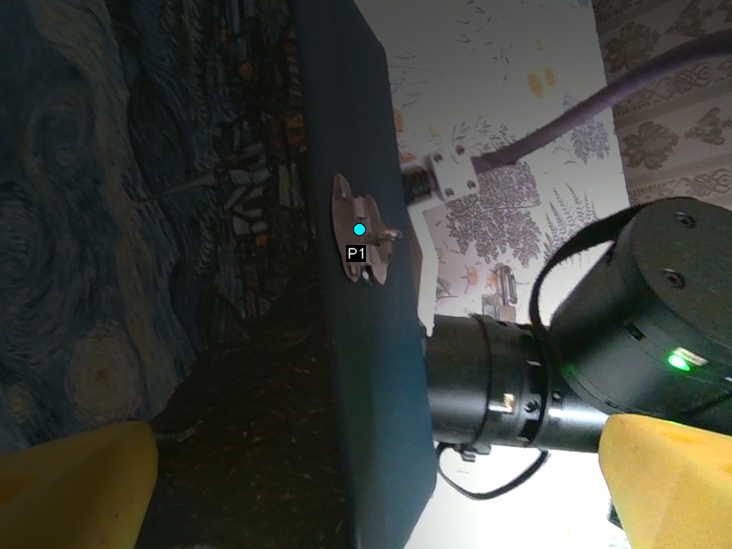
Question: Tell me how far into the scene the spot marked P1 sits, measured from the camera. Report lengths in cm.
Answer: Depth: 11.0cm.

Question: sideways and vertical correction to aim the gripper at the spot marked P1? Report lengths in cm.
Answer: Move the gripper 0.4cm to the left and 3.4cm up.

